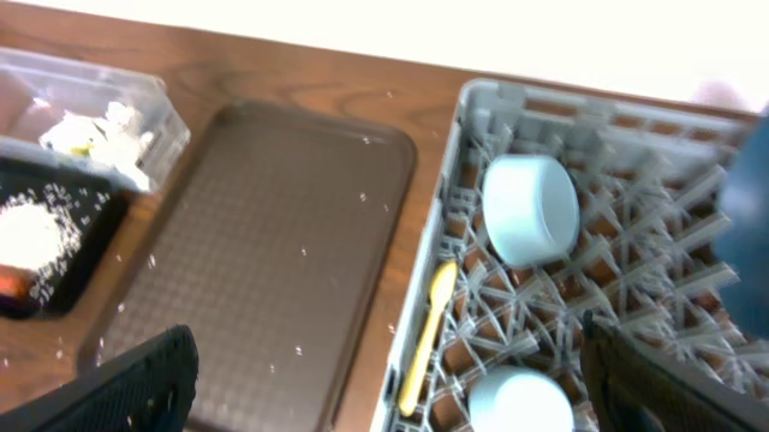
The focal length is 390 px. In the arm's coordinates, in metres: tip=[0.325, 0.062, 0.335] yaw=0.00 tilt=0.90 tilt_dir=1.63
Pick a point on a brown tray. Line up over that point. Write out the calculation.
Brown tray: pixel (260, 270)
Spot straight below the gripper: (408, 397)
Error right in the image ≈ -0.173 m
Error up in the image ≈ 0.139 m
Image right, in the arm's axes = (cos(yaw), sin(yaw)) = (cos(0.00), sin(0.00)) = (1.000, 0.000)
Image up, in the arm's axes = (-sin(yaw), cos(yaw)) = (0.000, 1.000)
Move = error right × image right + error up × image up = -0.173 × (1.000, 0.000) + 0.139 × (0.000, 1.000) = (-0.173, 0.139) m
Target = tip + move = (0.325, 0.062) + (-0.173, 0.139) = (0.152, 0.201) m
Length of the move = √((-0.173)² + 0.139²) = 0.222 m
Already lined up (within 0.02 m)? 0.222 ≥ 0.02, so no
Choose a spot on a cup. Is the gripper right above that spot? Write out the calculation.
Cup: pixel (530, 193)
Spot straight below the gripper: (408, 397)
Error right in the image ≈ 0.119 m
Error up in the image ≈ 0.167 m
Image right, in the arm's axes = (cos(yaw), sin(yaw)) = (cos(0.00), sin(0.00)) = (1.000, 0.000)
Image up, in the arm's axes = (-sin(yaw), cos(yaw)) = (0.000, 1.000)
Move = error right × image right + error up × image up = 0.119 × (1.000, 0.000) + 0.167 × (0.000, 1.000) = (0.119, 0.167) m
Target = tip + move = (0.325, 0.062) + (0.119, 0.167) = (0.444, 0.229) m
Length of the move = √(0.119² + 0.167²) = 0.205 m
Lined up (within 0.02 m)? 0.205 ≥ 0.02, so no
